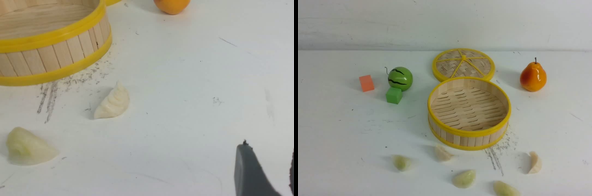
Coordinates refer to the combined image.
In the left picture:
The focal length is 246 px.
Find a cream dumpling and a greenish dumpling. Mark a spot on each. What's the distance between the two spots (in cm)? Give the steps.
Cream dumpling: at (113, 103), depth ≈ 29.6 cm
Greenish dumpling: at (27, 148), depth ≈ 24.7 cm
Difference across the image ≈ 8.5 cm
Depth difference = 29.6 - 24.7 = 4.9 cm
Distance = √(difference across the image² + depth difference²) = √(8.5² + 4.9²) = 9.8 cm
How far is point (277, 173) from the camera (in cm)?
23.9
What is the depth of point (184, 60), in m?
0.383
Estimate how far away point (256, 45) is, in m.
0.408
